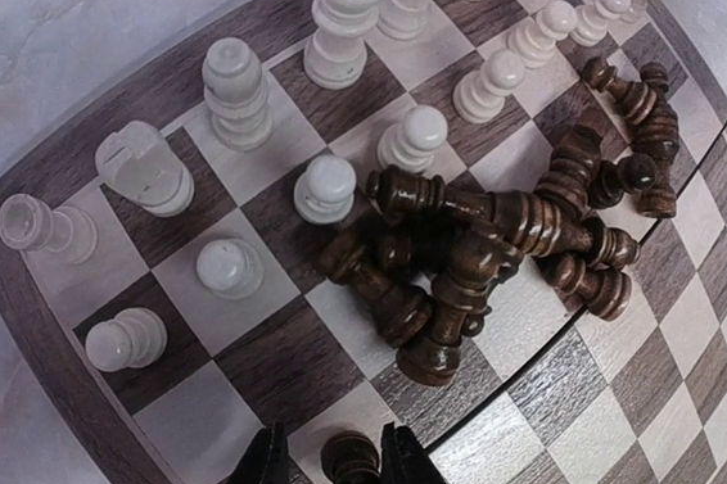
Centering the tool tip on the upright dark pawn at (352, 471) calls for a sideways translation of 0.4 cm to the right.
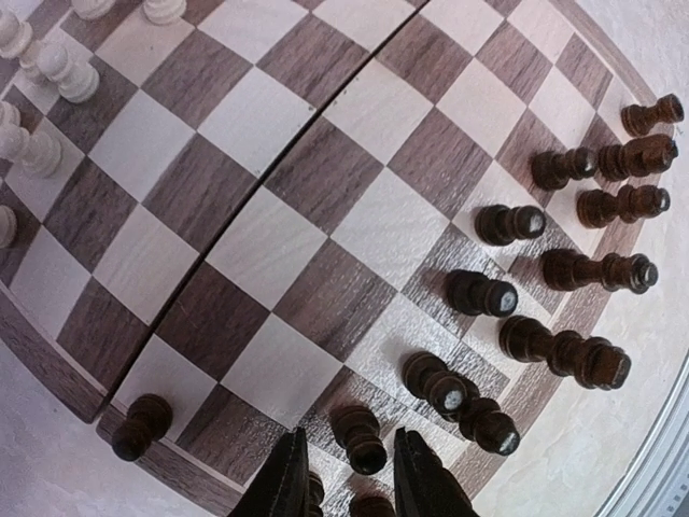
Centering the tool tip on the dark pawn calls for a sideways translation of 0.3 cm to the right.
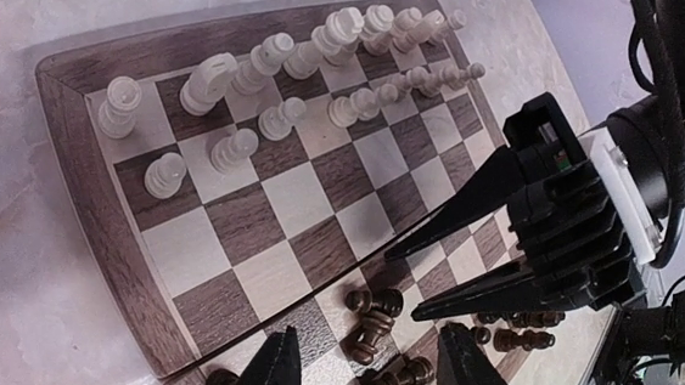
Centering the tool tip on the board at (102, 171) calls for a sideways translation of 10.6 cm to the left.
